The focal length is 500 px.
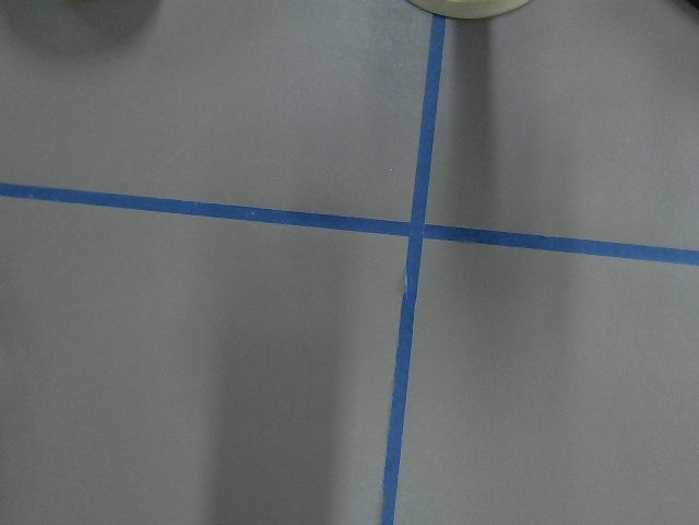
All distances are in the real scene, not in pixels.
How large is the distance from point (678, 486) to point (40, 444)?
44.6cm

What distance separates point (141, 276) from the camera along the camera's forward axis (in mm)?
369

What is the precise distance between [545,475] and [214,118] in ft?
1.125

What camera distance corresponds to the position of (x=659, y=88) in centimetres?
35.4

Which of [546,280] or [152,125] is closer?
[546,280]

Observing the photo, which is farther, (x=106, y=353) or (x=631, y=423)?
(x=106, y=353)

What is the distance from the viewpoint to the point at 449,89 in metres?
0.363

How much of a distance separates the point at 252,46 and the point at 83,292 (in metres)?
0.220

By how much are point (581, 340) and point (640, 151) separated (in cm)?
13.8

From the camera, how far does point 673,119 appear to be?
35.2 cm

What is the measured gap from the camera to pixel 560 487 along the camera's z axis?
1.118ft

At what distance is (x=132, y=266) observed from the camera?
1.212 ft

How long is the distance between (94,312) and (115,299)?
0.060ft

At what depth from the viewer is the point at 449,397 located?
34.9 centimetres

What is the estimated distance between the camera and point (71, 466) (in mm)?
362

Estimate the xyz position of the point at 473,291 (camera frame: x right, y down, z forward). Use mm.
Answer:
(86, 21, 353)

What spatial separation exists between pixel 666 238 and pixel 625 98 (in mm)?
102

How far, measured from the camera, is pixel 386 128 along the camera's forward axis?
364 mm

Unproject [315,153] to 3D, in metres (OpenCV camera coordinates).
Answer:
(-0.026, -0.078, 0.366)

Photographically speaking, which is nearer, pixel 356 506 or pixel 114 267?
pixel 356 506

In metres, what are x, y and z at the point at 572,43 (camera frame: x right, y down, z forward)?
(0.159, -0.155, 0.360)
